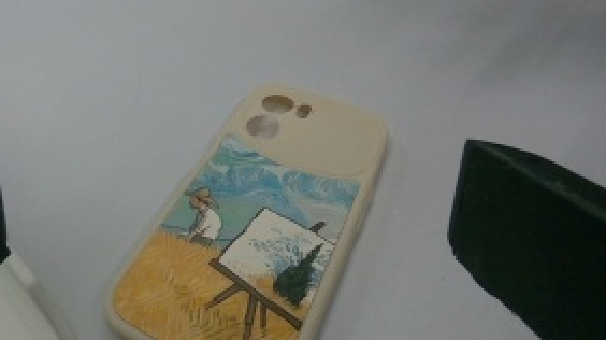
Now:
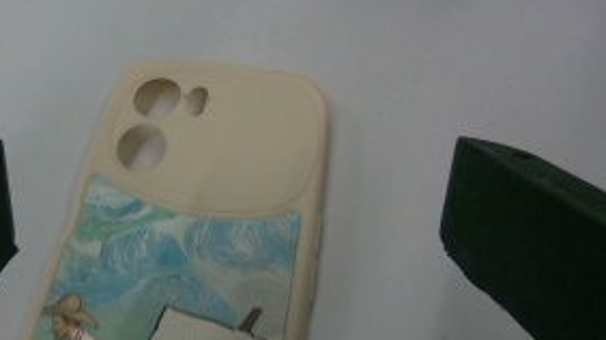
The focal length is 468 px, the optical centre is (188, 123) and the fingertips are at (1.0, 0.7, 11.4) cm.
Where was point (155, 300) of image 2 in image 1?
[258, 202]
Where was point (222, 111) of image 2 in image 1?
[319, 120]
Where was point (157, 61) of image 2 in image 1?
[280, 86]
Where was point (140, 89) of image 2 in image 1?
[267, 98]
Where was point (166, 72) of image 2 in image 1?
[285, 92]
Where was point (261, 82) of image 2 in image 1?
[348, 111]
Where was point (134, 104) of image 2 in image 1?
[262, 104]
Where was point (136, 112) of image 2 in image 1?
[262, 109]
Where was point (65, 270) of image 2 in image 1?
[203, 175]
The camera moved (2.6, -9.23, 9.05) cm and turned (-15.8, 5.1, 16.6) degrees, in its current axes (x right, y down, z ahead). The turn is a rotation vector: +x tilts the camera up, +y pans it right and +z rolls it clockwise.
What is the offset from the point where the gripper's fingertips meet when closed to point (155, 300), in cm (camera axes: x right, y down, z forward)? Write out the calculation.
In image 1: (258, 202)
Lens distortion: small
With the camera's turn undone = (258, 202) rotated by (15.8, -5.1, -16.6) degrees = (217, 57)
Parallax in y = 57 - 300 = -243 px
Pixels from centre = 57 - 123 = -66 px
Depth = (focal length * move down - pixels from centre * move ahead) / parallax = (468 * (-9.23) - (-66) * 9.05) / (-243) = (-4319.64 - (-597.3)) / (-243) = -3722.34 / (-243) = 15.3 cm
Right of the camera = (x - centre x) * depth / focal length = (155 - 188) * 15.3 / 468 = -1.1 cm
Down from the camera = (y - centre y) * depth / focal length = (300 - 123) * 15.3 / 468 = 5.8 cm
Offset = (right, down, depth) - fingertips = (-1.1, 5.8, 15.3) - (1.0, 0.7, 11.4) = (-2.1, 5.1, 3.9) cm
Between the fingers? no
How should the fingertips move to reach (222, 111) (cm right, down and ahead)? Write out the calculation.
In image 1: (319, 120)
Lens distortion: small
With the camera's turn undone = (319, 120) rotated by (15.8, -5.1, -16.6) degrees = (255, -43)
Parallax in y = -43 - 111 = -154 px
Pixels from centre = -43 - 123 = -166 px
Depth = (focal length * move down - pixels from centre * move ahead) / parallax = (468 * (-9.23) - (-166) * 9.05) / (-154) = (-4319.64 - (-1502.3)) / (-154) = -2817.34 / (-154) = 18.3 cm
Right of the camera = (x - centre x) * depth / focal length = (222 - 188) * 18.3 / 468 = 1.3 cm
Down from the camera = (y - centre y) * depth / focal length = (111 - 123) * 18.3 / 468 = -0.5 cm
Offset = (right, down, depth) - fingertips = (1.3, -0.5, 18.3) - (1.0, 0.7, 11.4) = (0.3, -1.2, 6.9) cm
Between the fingers? no
